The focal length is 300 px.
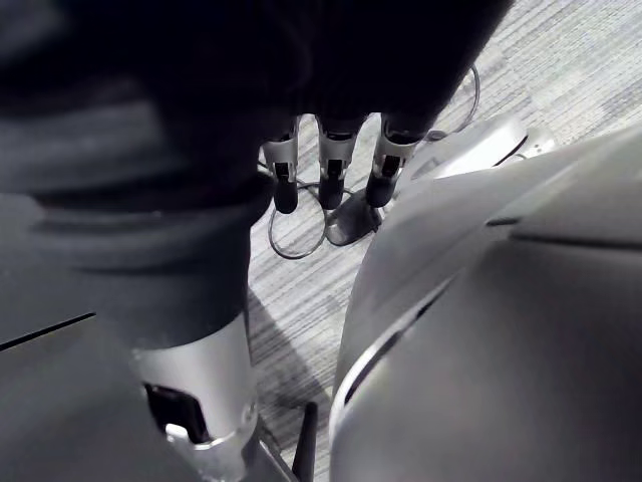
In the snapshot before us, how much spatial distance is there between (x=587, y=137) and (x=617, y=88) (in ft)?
0.256

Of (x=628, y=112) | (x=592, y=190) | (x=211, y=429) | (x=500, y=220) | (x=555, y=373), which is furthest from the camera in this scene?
(x=628, y=112)

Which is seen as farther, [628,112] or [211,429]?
[628,112]

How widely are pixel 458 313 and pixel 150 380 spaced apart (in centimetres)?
6.5

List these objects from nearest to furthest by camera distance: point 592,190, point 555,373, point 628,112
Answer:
point 555,373 → point 592,190 → point 628,112

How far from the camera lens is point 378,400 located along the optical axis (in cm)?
6.1

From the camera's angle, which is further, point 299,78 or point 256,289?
point 256,289

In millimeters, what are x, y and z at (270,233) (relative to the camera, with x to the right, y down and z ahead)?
(-76, -29, 527)

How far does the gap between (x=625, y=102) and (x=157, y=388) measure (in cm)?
66.6

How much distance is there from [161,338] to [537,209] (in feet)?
0.374

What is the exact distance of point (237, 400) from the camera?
0.070 m

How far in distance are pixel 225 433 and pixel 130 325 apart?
3.4 cm

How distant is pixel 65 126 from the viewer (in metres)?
0.039

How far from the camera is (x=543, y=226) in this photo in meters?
0.089

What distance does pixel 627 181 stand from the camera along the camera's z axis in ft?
0.283

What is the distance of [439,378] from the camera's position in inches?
2.25

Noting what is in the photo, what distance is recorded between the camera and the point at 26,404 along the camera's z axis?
19.4cm

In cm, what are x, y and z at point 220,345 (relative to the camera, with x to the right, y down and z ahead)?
(-2.0, 2.0, 6.3)

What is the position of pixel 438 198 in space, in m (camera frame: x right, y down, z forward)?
(0.077, -0.032, 0.187)

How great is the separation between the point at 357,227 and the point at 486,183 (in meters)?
0.335

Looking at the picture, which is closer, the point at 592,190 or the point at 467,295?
the point at 467,295

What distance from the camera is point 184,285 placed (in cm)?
5.5

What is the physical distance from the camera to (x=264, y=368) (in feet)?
1.865
